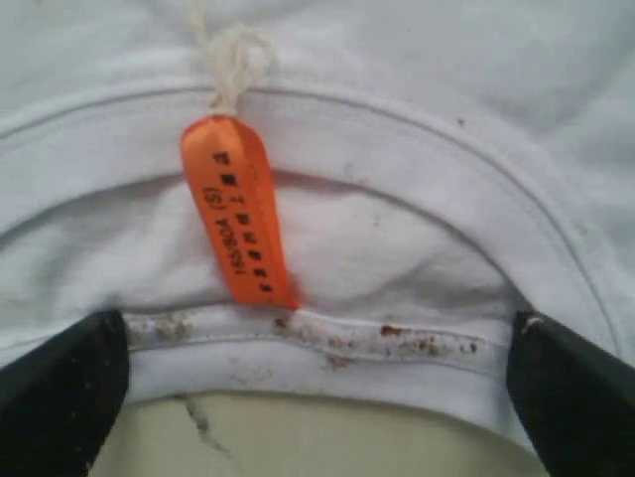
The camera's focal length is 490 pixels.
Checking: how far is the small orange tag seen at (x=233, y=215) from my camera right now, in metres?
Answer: 0.101 metres
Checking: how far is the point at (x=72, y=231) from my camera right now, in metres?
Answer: 0.114 metres
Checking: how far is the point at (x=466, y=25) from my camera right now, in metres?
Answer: 0.106 metres
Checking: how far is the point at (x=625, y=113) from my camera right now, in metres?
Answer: 0.114 metres
